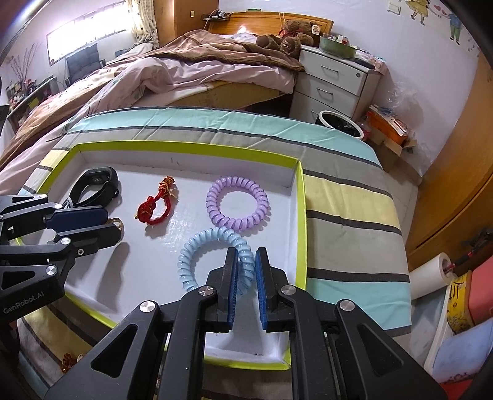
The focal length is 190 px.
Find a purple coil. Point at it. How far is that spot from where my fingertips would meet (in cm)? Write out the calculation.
Where the fingertips would meet: pixel (246, 258), depth ≈ 12.9 cm
Purple coil: pixel (240, 224), depth ≈ 14.3 cm
Ahead = object depth - fingertip depth = 14.3 - 12.9 = 1.4 cm
Right of the fingertips ≈ -0.5 cm
Down from the fingertips ≈ -2.3 cm
Total distance = √(ahead² + right² + down²) = √(1.4² + (-0.5)² + (-2.3)²) = 2.7 cm
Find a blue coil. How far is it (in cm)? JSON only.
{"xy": [221, 234], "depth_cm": 13.5}
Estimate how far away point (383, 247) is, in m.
0.140
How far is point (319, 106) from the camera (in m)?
0.916
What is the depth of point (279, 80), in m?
0.805
